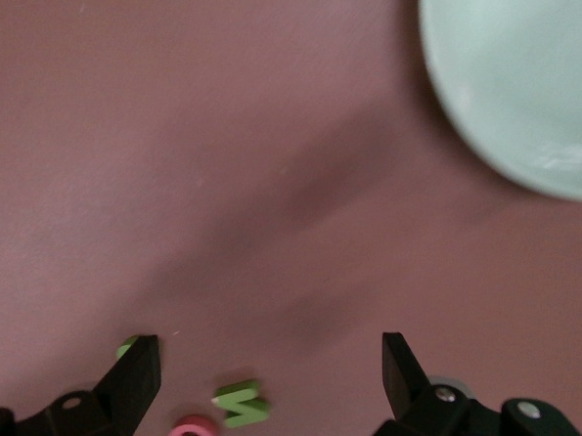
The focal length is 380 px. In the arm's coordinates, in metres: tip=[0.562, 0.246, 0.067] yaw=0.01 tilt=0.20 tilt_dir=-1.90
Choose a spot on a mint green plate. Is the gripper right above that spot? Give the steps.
Mint green plate: at (514, 35)
Spot straight below the gripper: (284, 265)
Offset right in the picture ≈ 0.115 m
Offset up in the picture ≈ 0.129 m
Picture right, in the arm's axes = (cos(yaw), sin(yaw)) = (cos(0.01), sin(0.01)) = (1.000, 0.010)
Picture up, in the arm's axes = (-sin(yaw), cos(yaw)) = (-0.010, 1.000)
Move = offset right * picture right + offset up * picture up = 0.115 * (1.000, 0.010) + 0.129 * (-0.010, 1.000) = (0.114, 0.130) m
Target = tip + move = (0.562, 0.246) + (0.114, 0.130) = (0.676, 0.376) m
Length of the move = sqrt(0.114^2 + 0.130^2) = 0.173 m
Lined up (within 0.02 m)? 0.173 >= 0.02, so no
